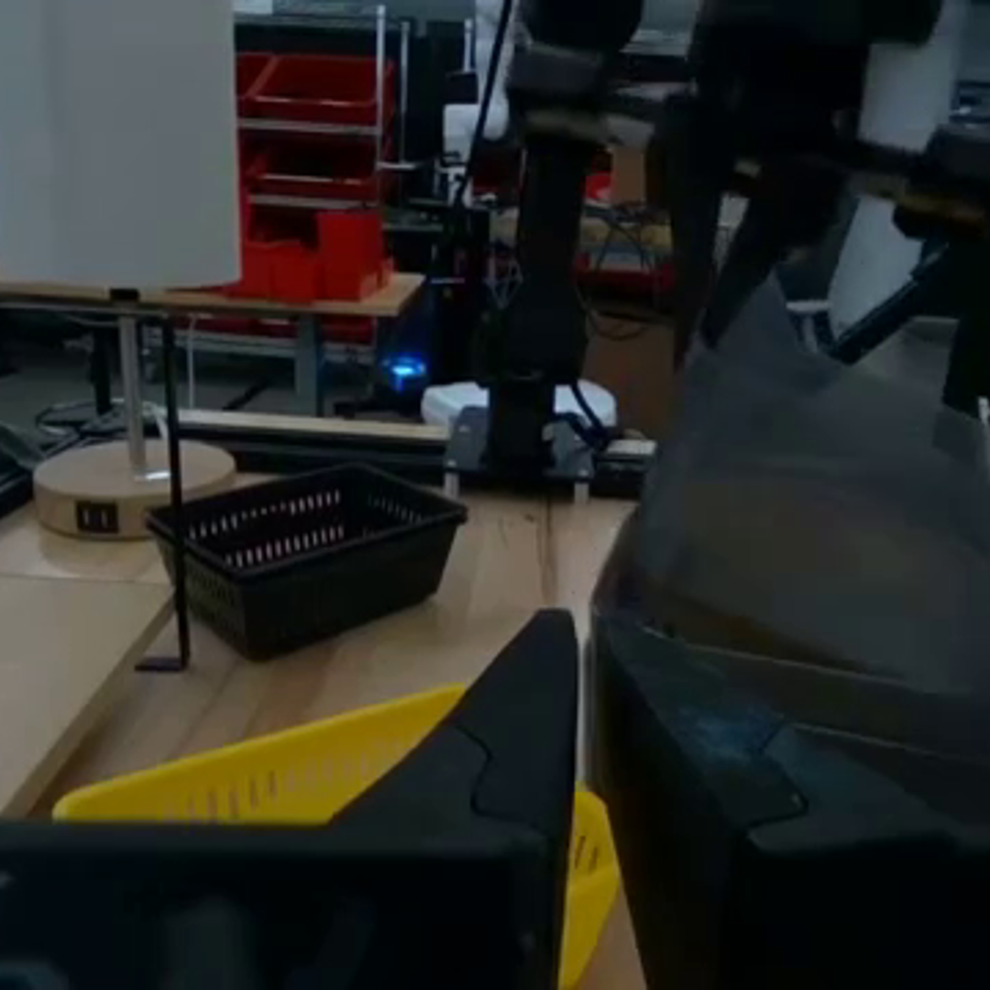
The Euclidean distance from the gripper fingertips to the yellow basket at (284, 779) is twenty-four centimetres.
Along where the gripper points, the separation between its tips and the solid dark grey basket at (279, 565) is thirty-three centimetres.
Relative to the jaws, the side-to-side position of the solid dark grey basket at (279, 565) is fourteen centimetres left.
